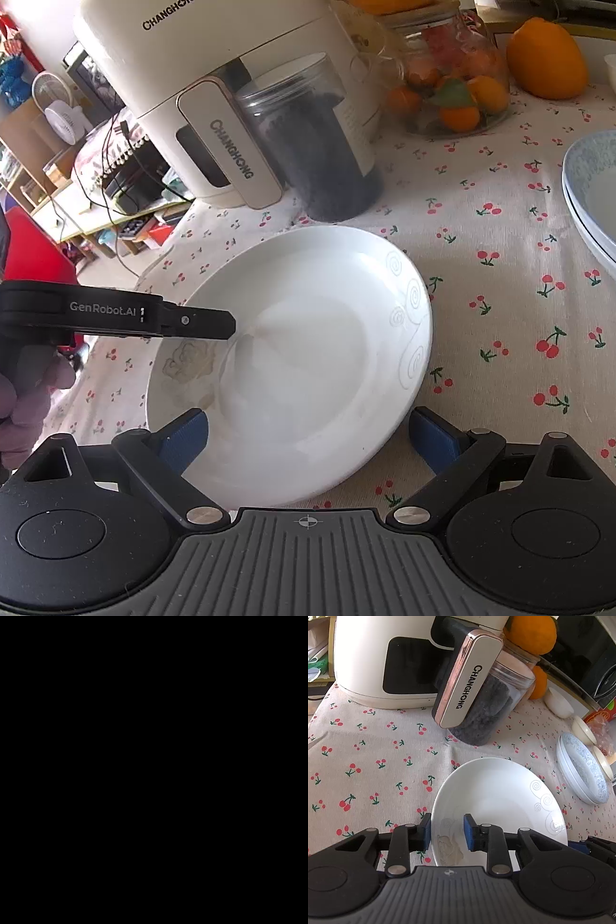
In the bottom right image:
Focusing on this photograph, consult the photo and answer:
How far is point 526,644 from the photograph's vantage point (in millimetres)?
221

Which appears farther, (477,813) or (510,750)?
(510,750)

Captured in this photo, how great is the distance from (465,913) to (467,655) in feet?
0.520

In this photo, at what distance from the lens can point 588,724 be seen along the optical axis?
2.443 feet

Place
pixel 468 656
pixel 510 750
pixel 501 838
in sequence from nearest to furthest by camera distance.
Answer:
pixel 501 838, pixel 468 656, pixel 510 750

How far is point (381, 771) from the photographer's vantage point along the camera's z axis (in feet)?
0.550

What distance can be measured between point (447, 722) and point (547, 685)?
49.6 centimetres

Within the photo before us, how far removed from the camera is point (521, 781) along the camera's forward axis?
0.214 meters

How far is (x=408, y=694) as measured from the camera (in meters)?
0.198

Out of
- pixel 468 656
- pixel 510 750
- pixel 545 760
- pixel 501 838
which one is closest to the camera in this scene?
pixel 501 838

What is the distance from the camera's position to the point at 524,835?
88 millimetres

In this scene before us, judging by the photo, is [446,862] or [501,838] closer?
[501,838]

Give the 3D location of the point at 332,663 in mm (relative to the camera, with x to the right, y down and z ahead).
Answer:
(-351, -307, 320)

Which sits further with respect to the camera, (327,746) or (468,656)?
(327,746)

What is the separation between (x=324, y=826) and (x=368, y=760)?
83mm

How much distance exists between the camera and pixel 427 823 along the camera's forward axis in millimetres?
115

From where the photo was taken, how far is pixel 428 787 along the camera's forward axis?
0.180 metres

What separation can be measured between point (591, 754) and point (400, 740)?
43.3cm

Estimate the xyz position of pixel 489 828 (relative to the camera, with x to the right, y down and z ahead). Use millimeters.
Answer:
(17, 35, 101)

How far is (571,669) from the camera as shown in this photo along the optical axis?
1.288 ft

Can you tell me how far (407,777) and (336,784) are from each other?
2.94 inches

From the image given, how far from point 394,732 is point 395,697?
0.046 m

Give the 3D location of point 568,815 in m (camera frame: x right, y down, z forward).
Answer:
(0.179, 0.074, 0.249)
